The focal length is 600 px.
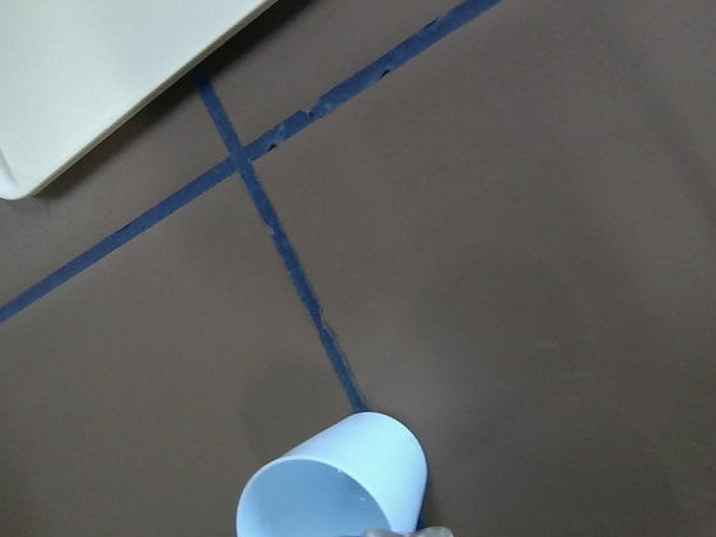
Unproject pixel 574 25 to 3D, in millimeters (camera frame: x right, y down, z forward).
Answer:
(99, -112, 270)

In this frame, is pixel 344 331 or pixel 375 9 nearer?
pixel 375 9

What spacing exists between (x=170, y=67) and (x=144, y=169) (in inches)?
2.50

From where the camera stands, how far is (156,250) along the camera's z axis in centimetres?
36.9

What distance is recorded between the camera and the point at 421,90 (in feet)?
0.978

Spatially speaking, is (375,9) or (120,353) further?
(120,353)

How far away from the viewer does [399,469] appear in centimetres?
28.1

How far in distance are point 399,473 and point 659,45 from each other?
22.5 cm

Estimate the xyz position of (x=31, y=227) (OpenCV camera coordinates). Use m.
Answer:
(-0.221, -0.028, 0.403)

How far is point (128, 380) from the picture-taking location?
1.281ft

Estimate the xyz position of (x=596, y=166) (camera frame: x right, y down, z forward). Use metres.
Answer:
(0.111, -0.047, 0.274)

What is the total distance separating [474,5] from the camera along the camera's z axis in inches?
11.19

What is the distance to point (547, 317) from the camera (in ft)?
0.954

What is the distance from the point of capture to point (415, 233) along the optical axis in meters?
0.309

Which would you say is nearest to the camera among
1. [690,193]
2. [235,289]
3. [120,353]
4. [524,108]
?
[690,193]

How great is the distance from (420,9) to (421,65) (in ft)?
0.088

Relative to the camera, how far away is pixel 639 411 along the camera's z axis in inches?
11.08

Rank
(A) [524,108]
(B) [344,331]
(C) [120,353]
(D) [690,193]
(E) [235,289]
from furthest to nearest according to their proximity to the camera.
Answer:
(C) [120,353] → (E) [235,289] → (B) [344,331] → (A) [524,108] → (D) [690,193]

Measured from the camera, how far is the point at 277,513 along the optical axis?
287 millimetres

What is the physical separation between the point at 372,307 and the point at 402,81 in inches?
4.69

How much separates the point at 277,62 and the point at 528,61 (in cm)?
13.4

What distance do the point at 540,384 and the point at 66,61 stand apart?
34.2 cm
